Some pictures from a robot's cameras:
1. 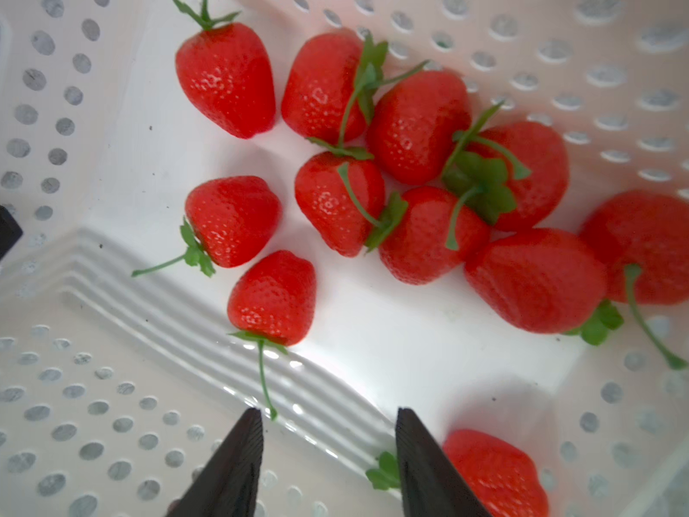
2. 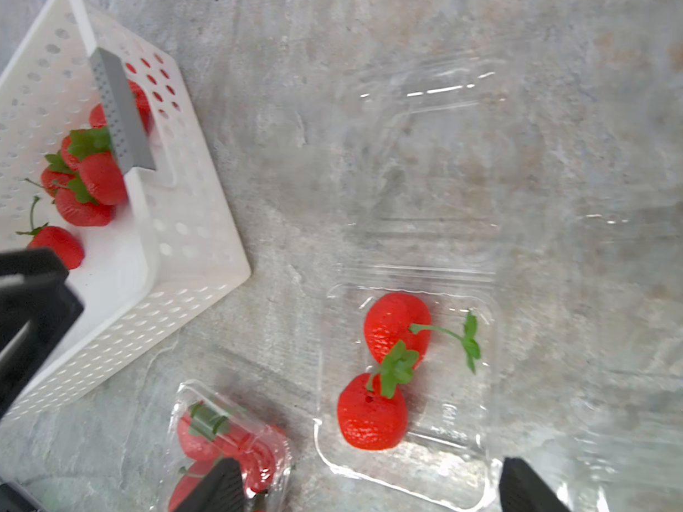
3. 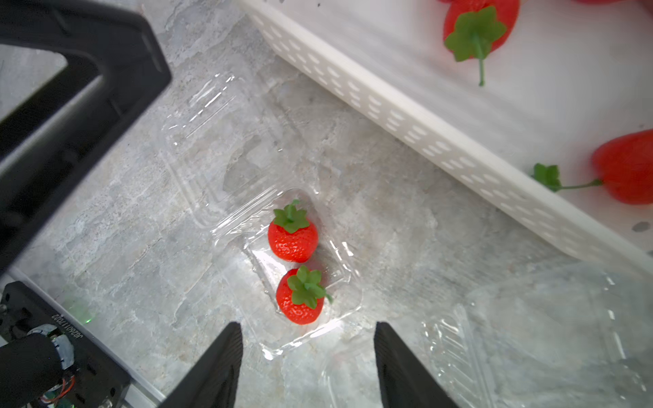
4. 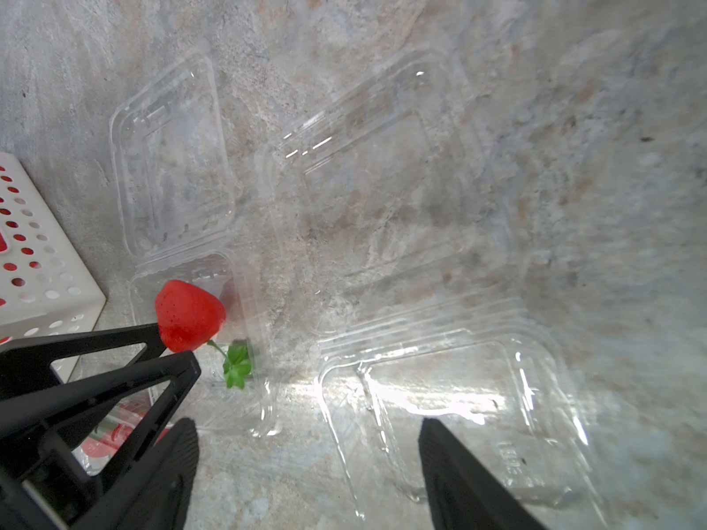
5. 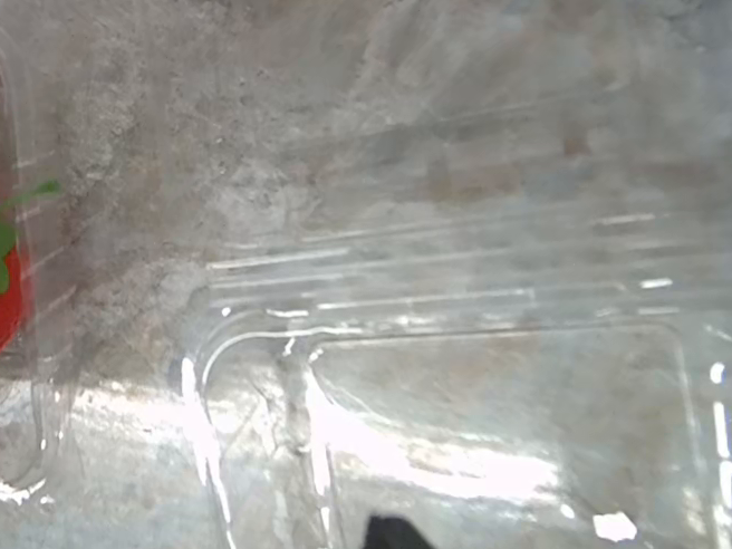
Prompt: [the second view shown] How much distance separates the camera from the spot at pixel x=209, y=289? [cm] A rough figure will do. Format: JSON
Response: {"result_cm": 26}

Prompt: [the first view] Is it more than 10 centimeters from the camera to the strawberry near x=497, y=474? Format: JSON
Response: {"result": true}

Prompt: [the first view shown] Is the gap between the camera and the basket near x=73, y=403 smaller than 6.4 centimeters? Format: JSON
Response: {"result": false}

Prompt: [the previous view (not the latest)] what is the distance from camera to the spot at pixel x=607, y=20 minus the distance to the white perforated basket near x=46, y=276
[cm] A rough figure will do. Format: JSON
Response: {"result_cm": -9}

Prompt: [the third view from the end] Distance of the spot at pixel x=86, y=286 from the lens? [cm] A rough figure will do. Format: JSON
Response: {"result_cm": 26}

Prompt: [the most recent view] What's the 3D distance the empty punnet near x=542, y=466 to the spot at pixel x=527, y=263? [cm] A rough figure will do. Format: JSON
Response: {"result_cm": 4}

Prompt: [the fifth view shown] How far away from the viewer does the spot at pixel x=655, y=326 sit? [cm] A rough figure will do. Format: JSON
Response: {"result_cm": 17}

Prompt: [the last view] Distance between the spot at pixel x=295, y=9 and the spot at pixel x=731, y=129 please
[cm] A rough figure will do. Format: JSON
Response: {"result_cm": 8}

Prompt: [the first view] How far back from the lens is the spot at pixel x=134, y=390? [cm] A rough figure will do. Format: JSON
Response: {"result_cm": 17}

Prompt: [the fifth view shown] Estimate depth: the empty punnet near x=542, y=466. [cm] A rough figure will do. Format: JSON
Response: {"result_cm": 18}

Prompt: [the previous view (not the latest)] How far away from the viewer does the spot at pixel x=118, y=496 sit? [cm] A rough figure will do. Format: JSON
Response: {"result_cm": 6}

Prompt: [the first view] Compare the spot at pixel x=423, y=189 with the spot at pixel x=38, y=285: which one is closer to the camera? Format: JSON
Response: {"result": "spot at pixel x=423, y=189"}

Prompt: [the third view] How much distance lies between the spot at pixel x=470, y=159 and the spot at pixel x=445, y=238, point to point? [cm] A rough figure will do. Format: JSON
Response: {"result_cm": 9}

